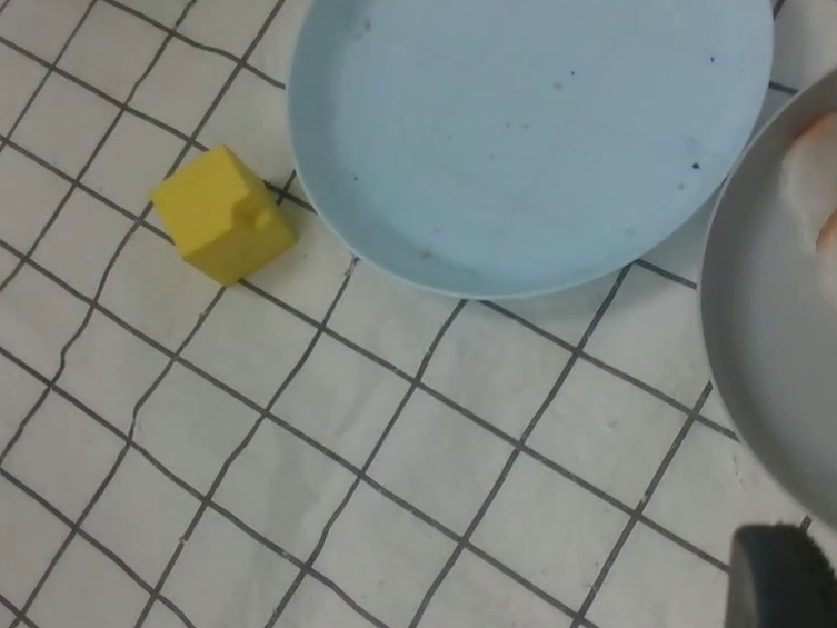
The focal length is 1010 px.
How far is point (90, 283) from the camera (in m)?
0.432
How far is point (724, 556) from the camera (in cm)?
33.3
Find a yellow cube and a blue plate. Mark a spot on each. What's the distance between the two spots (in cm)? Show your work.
Yellow cube: at (225, 223), depth ≈ 38.1 cm
Blue plate: at (527, 87), depth ≈ 39.6 cm
Difference across the image ≈ 12.8 cm
Depth difference = 39.6 - 38.1 = 1.5 cm
Straight-line distance = √(difference across the image² + depth difference²) = √(12.8² + 1.5²) = 12.9 cm
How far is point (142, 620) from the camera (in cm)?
38.5
